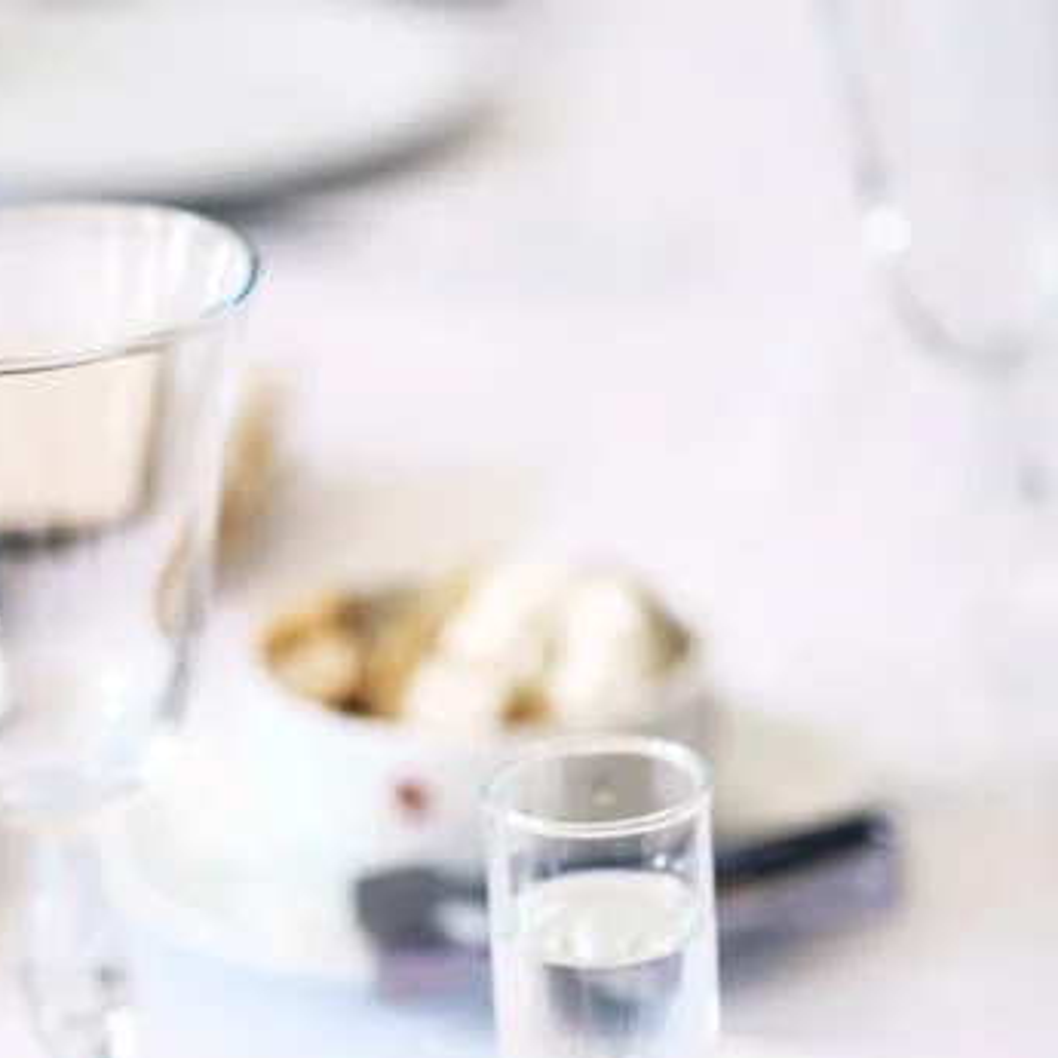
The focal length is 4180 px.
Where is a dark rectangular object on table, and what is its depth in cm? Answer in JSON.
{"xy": [746, 900], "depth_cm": 89.3}
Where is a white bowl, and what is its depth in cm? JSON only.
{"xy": [403, 768], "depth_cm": 90.5}
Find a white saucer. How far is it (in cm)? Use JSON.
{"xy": [311, 909], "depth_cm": 91.7}
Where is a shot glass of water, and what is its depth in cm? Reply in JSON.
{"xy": [608, 1001], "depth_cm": 76.6}
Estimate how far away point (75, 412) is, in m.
0.783
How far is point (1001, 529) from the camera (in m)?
1.100
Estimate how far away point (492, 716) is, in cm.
92.2
